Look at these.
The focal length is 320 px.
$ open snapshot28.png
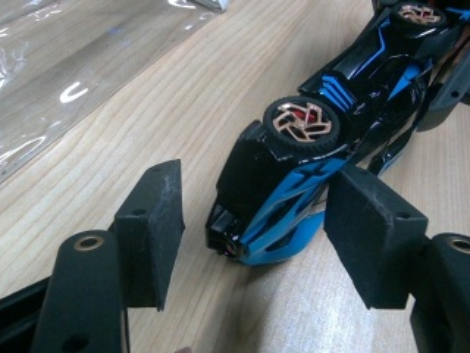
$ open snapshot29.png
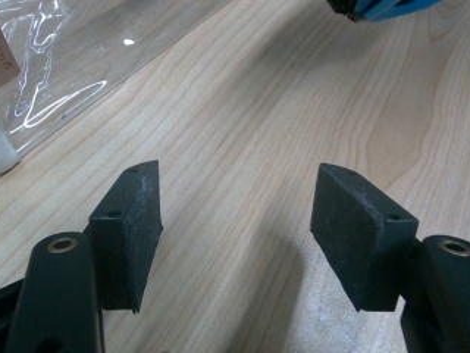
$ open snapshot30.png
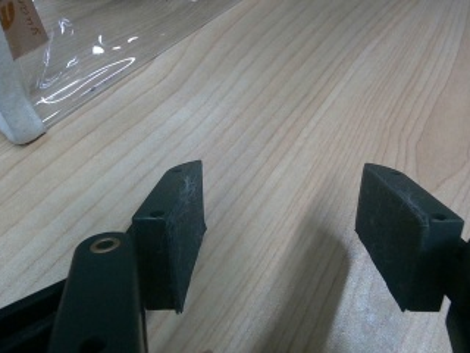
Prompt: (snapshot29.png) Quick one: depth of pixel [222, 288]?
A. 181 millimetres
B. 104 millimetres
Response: B

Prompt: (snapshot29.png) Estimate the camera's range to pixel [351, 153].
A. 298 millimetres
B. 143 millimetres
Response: B

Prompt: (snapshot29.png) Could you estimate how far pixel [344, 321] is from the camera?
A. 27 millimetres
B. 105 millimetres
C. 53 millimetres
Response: B

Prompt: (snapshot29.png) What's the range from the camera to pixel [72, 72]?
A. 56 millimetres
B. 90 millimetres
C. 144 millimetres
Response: C

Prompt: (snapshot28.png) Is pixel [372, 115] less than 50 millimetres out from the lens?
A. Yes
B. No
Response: B

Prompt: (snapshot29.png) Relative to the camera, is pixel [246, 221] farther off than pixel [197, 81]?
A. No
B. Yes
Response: A

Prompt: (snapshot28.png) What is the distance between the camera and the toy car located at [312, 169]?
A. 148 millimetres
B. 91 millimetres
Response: B

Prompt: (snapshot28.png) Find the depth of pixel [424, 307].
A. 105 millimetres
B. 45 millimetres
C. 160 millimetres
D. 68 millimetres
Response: D

